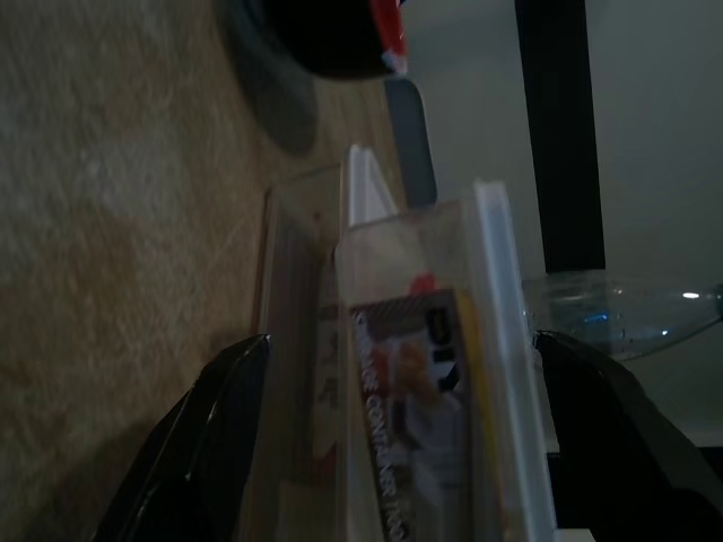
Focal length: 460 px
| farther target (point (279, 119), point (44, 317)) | point (279, 119) |
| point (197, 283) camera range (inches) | 5.3 |
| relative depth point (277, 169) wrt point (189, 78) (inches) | 2.4 |
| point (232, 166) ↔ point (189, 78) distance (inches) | 1.3 |
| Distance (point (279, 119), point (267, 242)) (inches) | 2.9 |
